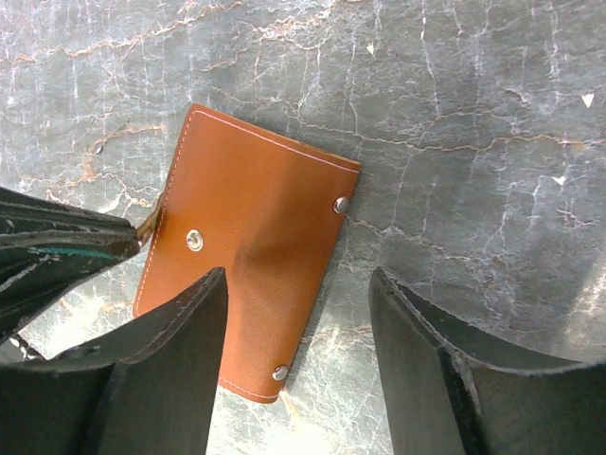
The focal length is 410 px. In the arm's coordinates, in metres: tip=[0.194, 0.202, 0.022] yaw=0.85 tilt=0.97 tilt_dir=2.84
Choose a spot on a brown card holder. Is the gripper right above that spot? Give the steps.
Brown card holder: pixel (250, 218)
Where the gripper would land: (304, 273)
Gap right in the picture ≈ -0.021 m
Gap up in the picture ≈ 0.020 m
Picture right, in the arm's axes = (cos(yaw), sin(yaw)) = (cos(0.85), sin(0.85)) = (0.660, 0.751)
Picture up, in the arm's axes = (-sin(yaw), cos(yaw)) = (-0.751, 0.660)
Move = gap right × picture right + gap up × picture up = -0.021 × (0.660, 0.751) + 0.020 × (-0.751, 0.660) = (-0.029, -0.003) m
Target = tip + move = (0.194, 0.202) + (-0.029, -0.003) = (0.165, 0.199) m
Length of the move = √((-0.029)² + (-0.003)²) = 0.029 m
Lined up (within 0.02 m)? 0.029 ≥ 0.02, so no
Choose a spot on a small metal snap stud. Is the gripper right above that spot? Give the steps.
Small metal snap stud: pixel (194, 241)
Where the gripper would land: (304, 273)
Gap right in the picture ≈ -0.047 m
Gap up in the picture ≈ 0.012 m
Picture right, in the arm's axes = (cos(yaw), sin(yaw)) = (cos(0.85), sin(0.85)) = (0.660, 0.751)
Picture up, in the arm's axes = (-sin(yaw), cos(yaw)) = (-0.751, 0.660)
Move = gap right × picture right + gap up × picture up = -0.047 × (0.660, 0.751) + 0.012 × (-0.751, 0.660) = (-0.040, -0.027) m
Target = tip + move = (0.194, 0.202) + (-0.040, -0.027) = (0.154, 0.175) m
Length of the move = √((-0.040)² + (-0.027)²) = 0.048 m
Lined up (within 0.02 m)? 0.048 ≥ 0.02, so no
